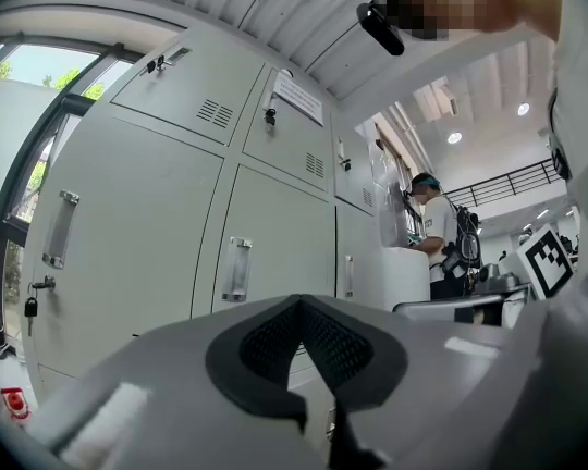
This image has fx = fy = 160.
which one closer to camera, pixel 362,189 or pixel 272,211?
Pixel 272,211
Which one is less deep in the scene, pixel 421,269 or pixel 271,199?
Pixel 271,199
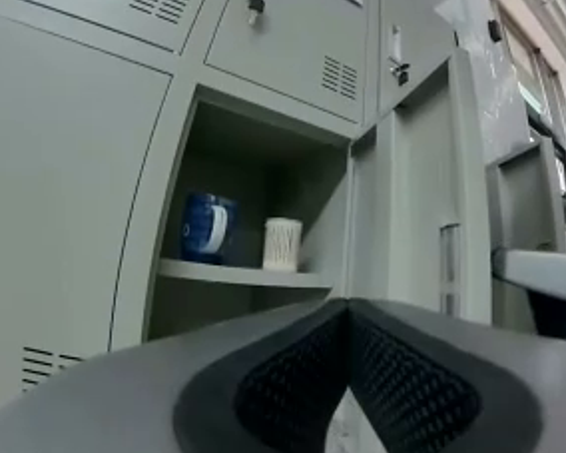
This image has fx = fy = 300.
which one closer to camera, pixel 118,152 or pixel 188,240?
Pixel 118,152
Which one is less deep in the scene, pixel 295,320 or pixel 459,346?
Pixel 459,346
